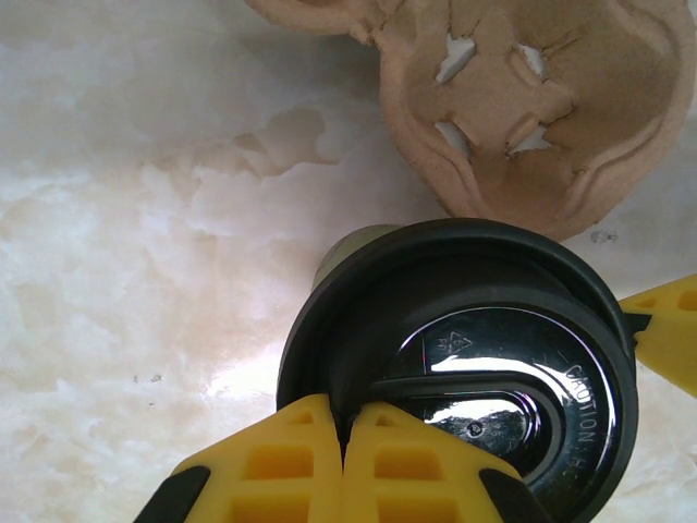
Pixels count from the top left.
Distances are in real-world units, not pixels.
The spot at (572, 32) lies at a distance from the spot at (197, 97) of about 15.3cm.
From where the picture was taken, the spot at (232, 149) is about 18.8cm away.
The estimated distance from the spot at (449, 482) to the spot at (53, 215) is 19.6cm.
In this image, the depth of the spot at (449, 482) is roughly 6.1cm.
